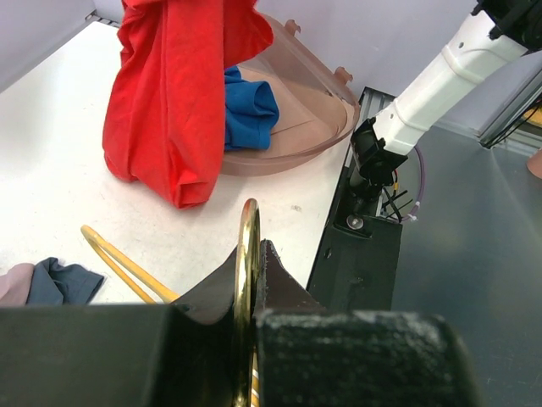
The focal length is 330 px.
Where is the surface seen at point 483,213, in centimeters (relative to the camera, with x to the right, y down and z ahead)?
(42.2, 1.2, 65.0)

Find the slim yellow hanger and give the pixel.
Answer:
[246, 222]

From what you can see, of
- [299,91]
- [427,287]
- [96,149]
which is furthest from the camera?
[299,91]

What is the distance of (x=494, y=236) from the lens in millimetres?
623

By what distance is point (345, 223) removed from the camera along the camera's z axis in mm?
588

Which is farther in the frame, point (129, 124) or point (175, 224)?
point (175, 224)

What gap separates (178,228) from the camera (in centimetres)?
55.7

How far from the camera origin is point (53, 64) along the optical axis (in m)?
0.740

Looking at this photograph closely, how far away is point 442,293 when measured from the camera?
1.803 feet

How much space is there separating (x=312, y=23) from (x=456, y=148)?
0.425m

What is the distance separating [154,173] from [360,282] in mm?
372

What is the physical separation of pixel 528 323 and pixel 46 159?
875 mm

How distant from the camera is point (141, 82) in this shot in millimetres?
447

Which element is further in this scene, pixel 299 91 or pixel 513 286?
pixel 299 91

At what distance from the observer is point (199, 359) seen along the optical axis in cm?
4.8

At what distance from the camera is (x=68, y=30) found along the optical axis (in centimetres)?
82.3

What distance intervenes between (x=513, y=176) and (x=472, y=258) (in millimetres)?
258

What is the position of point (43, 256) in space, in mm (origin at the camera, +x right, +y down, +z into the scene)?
(-346, 75, 504)
